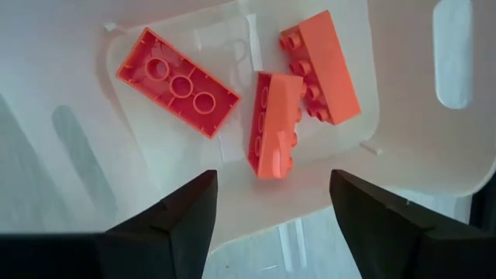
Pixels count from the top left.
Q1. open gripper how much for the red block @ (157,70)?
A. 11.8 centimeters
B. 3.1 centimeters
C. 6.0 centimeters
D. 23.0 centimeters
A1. B

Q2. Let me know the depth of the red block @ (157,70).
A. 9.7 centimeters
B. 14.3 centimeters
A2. B

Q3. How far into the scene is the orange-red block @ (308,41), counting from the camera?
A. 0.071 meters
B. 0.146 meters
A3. B

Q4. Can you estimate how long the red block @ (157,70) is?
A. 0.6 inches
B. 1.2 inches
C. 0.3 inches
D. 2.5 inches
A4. D

